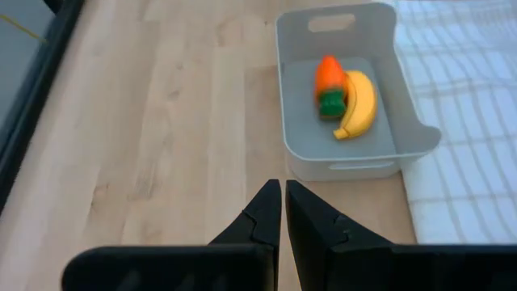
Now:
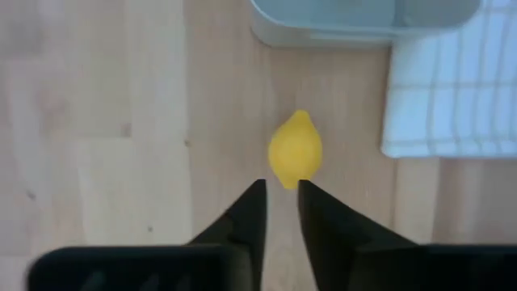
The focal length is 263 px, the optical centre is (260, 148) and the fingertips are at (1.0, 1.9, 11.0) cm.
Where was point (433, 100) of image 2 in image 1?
[452, 210]
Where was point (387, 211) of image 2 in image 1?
out of view
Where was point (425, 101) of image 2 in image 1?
[446, 211]
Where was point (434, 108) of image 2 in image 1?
[457, 216]
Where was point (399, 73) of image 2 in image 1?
[413, 189]
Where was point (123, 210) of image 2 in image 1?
out of view
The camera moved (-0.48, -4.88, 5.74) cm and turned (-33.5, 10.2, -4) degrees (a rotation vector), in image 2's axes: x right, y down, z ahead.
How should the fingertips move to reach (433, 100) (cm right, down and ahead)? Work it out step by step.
Same point in image 1: (452, 210)
Lens distortion: small
Corrected for the turn = (452, 210) rotated by (33.5, -10.2, 4) degrees = (392, 64)
Parallax in x = 392 − 433 = -41 px
Pixels from centre = 392 − 260 = 132 px
Depth = (focal length × move right − pixels from centre × move ahead) ÷ parallax = (263 × (-0.48) − 132 × 5.74) ÷ (-41) = (-126.24 − 757.68) ÷ (-41) = -883.92 ÷ (-41) = 21.6 cm
Right of the camera ≈ 14.4 cm
Down from the camera ≈ -4.0 cm
Offset = (right, down, depth) − fingertips = (14.4, -4.0, 21.6) − (1.0, 1.9, 11.0) = (13.4, -5.9, 10.6) cm
Is that point where the fingertips would close? no
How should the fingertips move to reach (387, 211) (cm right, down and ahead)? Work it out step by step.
Same point in image 1: out of view, so can't triangulate
Estimated depth ≈ 25.0 cm
Right of the camera = (x − centre x) × depth ÷ focal length = (387 − 260) × 25.0 ÷ 263 = 12.1 cm
Down from the camera = (y − centre y) × depth ÷ focal length = (211 − 148) × 25.0 ÷ 263 = 6.0 cm
Offset = (right, down, depth) − fingertips = (12.1, 6.0, 25.0) − (1.0, 1.9, 11.0) = (11.1, 4.1, 14.0) cm
Is that point where the fingertips would close? no
